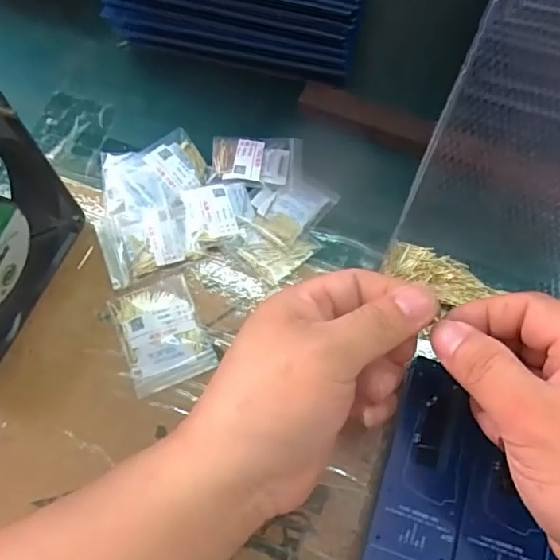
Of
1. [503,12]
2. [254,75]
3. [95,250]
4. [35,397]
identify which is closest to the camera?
[503,12]

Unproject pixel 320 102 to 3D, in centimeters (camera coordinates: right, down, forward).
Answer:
(2.8, -12.0, 35.4)

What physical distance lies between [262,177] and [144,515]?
20.7 centimetres

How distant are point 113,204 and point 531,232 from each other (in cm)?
25.0

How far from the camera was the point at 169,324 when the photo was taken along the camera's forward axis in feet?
0.98

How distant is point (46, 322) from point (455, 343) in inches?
8.81

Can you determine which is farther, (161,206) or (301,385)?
(161,206)

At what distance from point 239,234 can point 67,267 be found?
0.10 metres

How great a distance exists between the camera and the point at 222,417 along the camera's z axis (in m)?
0.21

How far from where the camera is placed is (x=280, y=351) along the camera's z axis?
0.707ft

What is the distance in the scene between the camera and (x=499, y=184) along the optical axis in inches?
12.03

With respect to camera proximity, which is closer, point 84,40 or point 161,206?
point 161,206

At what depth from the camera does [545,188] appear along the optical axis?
0.30 m

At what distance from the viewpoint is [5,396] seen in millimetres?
288

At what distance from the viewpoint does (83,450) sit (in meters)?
0.28

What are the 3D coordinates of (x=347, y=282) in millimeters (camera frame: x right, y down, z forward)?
(33, 1, 255)

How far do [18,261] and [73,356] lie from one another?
6.1 centimetres

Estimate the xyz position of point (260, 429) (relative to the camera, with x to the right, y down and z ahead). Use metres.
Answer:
(-0.008, 0.058, 0.204)

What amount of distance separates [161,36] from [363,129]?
0.15 metres

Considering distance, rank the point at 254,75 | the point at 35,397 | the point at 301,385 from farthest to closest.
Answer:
the point at 254,75 → the point at 35,397 → the point at 301,385

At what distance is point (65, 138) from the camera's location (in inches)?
13.63

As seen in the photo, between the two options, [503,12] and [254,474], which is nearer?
[254,474]

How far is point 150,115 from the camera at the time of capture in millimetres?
360
